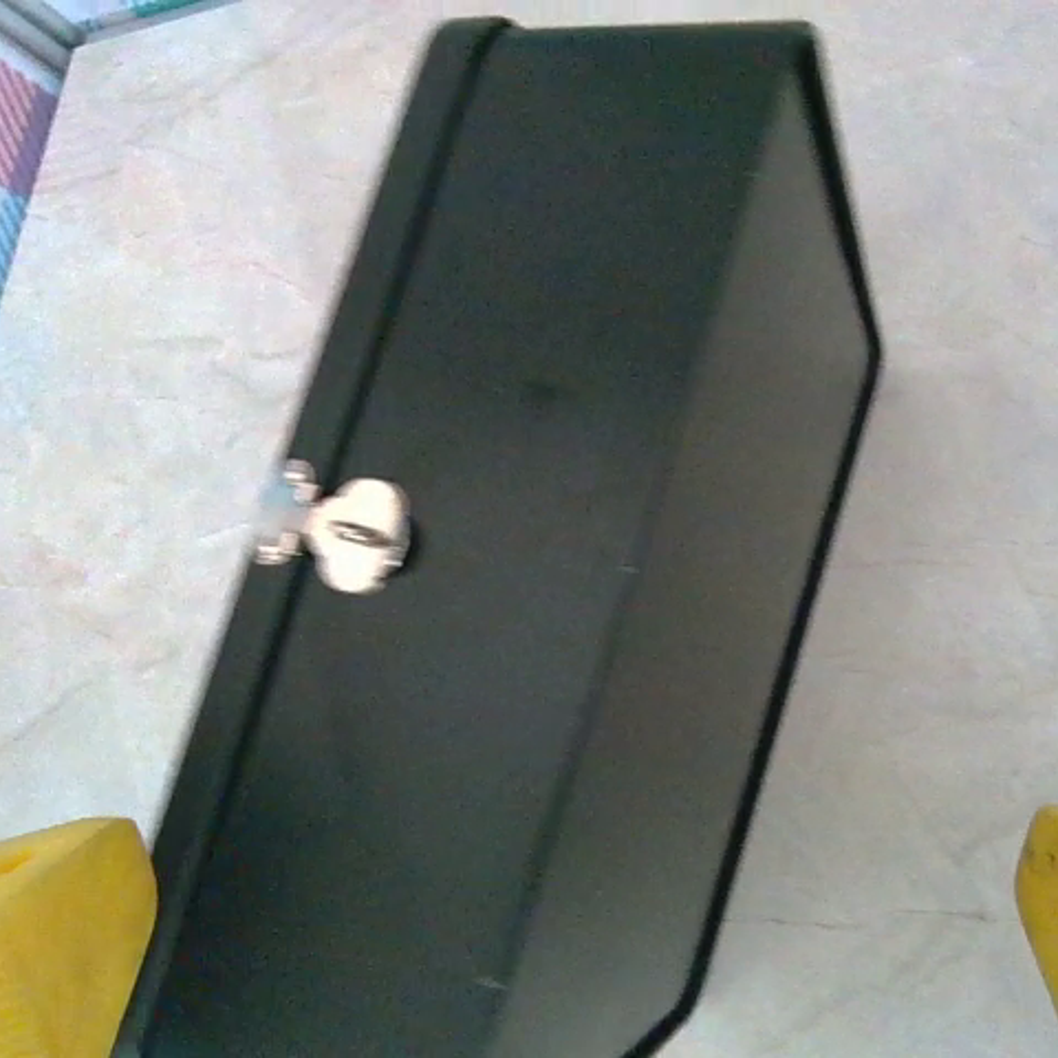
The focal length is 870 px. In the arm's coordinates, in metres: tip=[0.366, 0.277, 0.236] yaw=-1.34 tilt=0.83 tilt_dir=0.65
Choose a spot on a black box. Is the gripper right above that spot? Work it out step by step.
Black box: pixel (468, 783)
Going straight down, the gripper lands at: (857, 805)
Offset right in the picture ≈ -0.043 m
Offset up in the picture ≈ 0.008 m
Picture right, in the arm's axes = (cos(yaw), sin(yaw)) = (cos(-1.34), sin(-1.34)) = (0.229, -0.973)
Picture up, in the arm's axes = (-sin(yaw), cos(yaw)) = (0.973, 0.229)
Move = offset right × picture right + offset up × picture up = -0.043 × (0.229, -0.973) + 0.008 × (0.973, 0.229) = (-0.002, 0.044) m
New position = tip + move = (0.366, 0.277) + (-0.002, 0.044) = (0.364, 0.321) m
Length of the move = √((-0.002)² + 0.044²) = 0.044 m
Lined up (within 0.02 m)? 0.044 ≥ 0.02, so no
